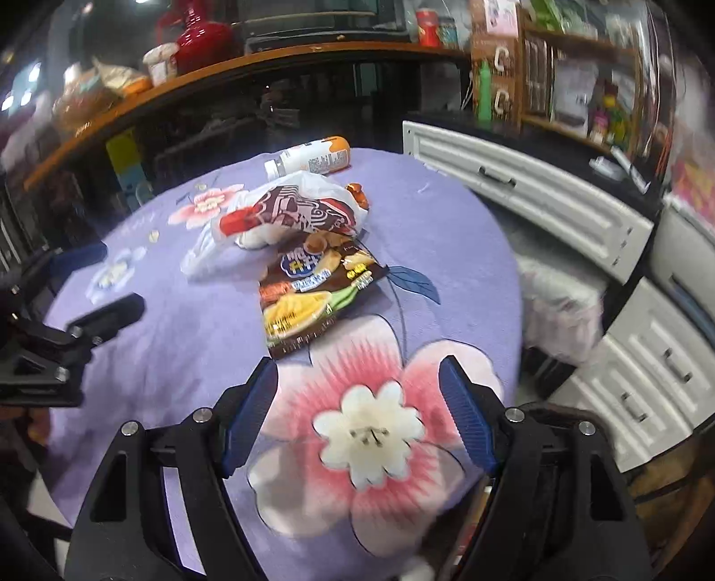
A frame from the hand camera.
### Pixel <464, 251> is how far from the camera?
0.253 m

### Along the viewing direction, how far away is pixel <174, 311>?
0.231 m

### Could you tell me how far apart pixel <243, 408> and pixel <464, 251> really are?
0.237 m

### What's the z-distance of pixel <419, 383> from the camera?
0.163 m

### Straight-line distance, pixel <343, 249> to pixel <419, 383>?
0.133 m

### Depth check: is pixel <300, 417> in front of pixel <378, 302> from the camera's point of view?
Yes

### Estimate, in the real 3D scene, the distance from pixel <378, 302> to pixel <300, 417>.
0.107 m

